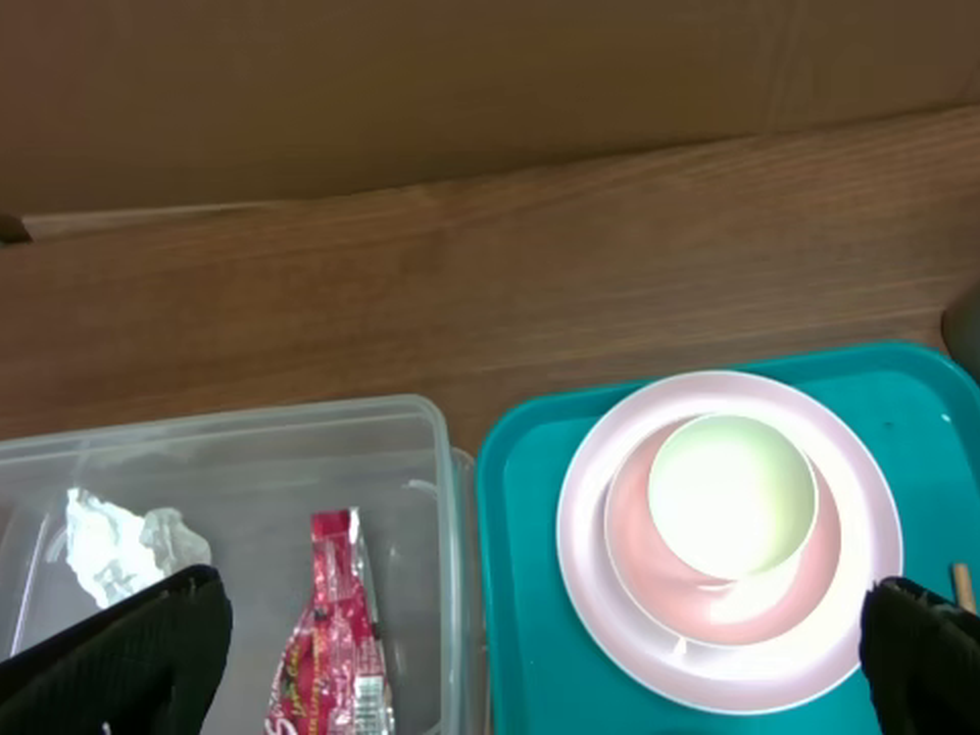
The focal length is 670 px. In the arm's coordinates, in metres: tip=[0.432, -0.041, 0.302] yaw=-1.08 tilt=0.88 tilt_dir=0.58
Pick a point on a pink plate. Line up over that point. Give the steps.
Pink plate: at (762, 676)
Where the gripper would land: (606, 647)
Gap right in the image ≈ 0.081 m
Gap up in the image ≈ -0.015 m
Image right, in the arm's axes = (cos(yaw), sin(yaw)) = (cos(-1.08), sin(-1.08)) = (0.471, -0.882)
Image up, in the arm's axes = (-sin(yaw), cos(yaw)) = (0.882, 0.471)
Move = gap right * image right + gap up * image up = 0.081 * (0.471, -0.882) + (-0.015) * (0.882, 0.471) = (0.025, -0.079) m
Goal = tip + move = (0.432, -0.041) + (0.025, -0.079) = (0.457, -0.120) m
Length of the move = sqrt(0.025^2 + (-0.079)^2) = 0.083 m
Lined up before the move (within 0.02 m)? 0.083 >= 0.02, so no
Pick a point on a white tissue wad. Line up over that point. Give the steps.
White tissue wad: at (127, 550)
Where the gripper would land: (606, 647)
Gap right in the image ≈ -0.259 m
Gap up in the image ≈ 0.046 m
Image right, in the arm's axes = (cos(yaw), sin(yaw)) = (cos(-1.08), sin(-1.08)) = (0.471, -0.882)
Image up, in the arm's axes = (-sin(yaw), cos(yaw)) = (0.882, 0.471)
Move = gap right * image right + gap up * image up = -0.259 * (0.471, -0.882) + 0.046 * (0.882, 0.471) = (-0.081, 0.250) m
Goal = tip + move = (0.432, -0.041) + (-0.081, 0.250) = (0.351, 0.209) m
Length of the move = sqrt((-0.081)^2 + 0.250^2) = 0.263 m
Lined up before the move (within 0.02 m)? 0.263 >= 0.02, so no
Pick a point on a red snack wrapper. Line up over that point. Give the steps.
Red snack wrapper: at (331, 701)
Where the gripper would land: (606, 647)
Gap right in the image ≈ -0.149 m
Gap up in the image ≈ -0.028 m
Image right, in the arm's axes = (cos(yaw), sin(yaw)) = (cos(-1.08), sin(-1.08)) = (0.471, -0.882)
Image up, in the arm's axes = (-sin(yaw), cos(yaw)) = (0.882, 0.471)
Move = gap right * image right + gap up * image up = -0.149 * (0.471, -0.882) + (-0.028) * (0.882, 0.471) = (-0.095, 0.118) m
Goal = tip + move = (0.432, -0.041) + (-0.095, 0.118) = (0.337, 0.077) m
Length of the move = sqrt((-0.095)^2 + 0.118^2) = 0.151 m
Lined up before the move (within 0.02 m)? 0.151 >= 0.02, so no
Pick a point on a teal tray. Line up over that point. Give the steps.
Teal tray: at (899, 390)
Where the gripper would land: (606, 647)
Gap right in the image ≈ 0.182 m
Gap up in the image ≈ 0.144 m
Image right, in the arm's axes = (cos(yaw), sin(yaw)) = (cos(-1.08), sin(-1.08)) = (0.471, -0.882)
Image up, in the arm's axes = (-sin(yaw), cos(yaw)) = (0.882, 0.471)
Move = gap right * image right + gap up * image up = 0.182 * (0.471, -0.882) + 0.144 * (0.882, 0.471) = (0.213, -0.093) m
Goal = tip + move = (0.432, -0.041) + (0.213, -0.093) = (0.645, -0.134) m
Length of the move = sqrt(0.213^2 + (-0.093)^2) = 0.232 m
Lined up before the move (within 0.02 m)? 0.232 >= 0.02, so no
